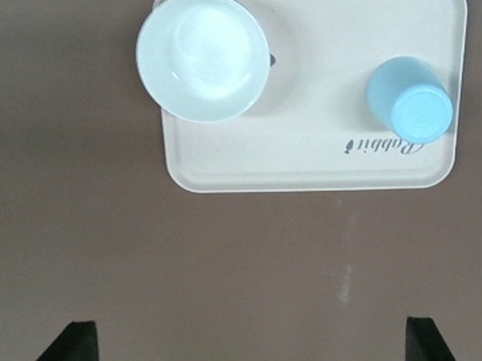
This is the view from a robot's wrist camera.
Query: The white bowl at (204, 58) - right of the hand or not? True or false?
Result: False
Query: Q: in the end effector's frame, how should the end effector translate to align with the tray at (312, 136)?
Result: 3.6 centimeters to the right, 2.4 centimeters up
Query: Does the TCP fall short of the tray at (312, 136) after 80 centimeters along its heading? True or false?
Result: False
Query: What advance is still needed to bring the fingertips level with the white bowl at (204, 58)?
Result: 35.1 centimeters
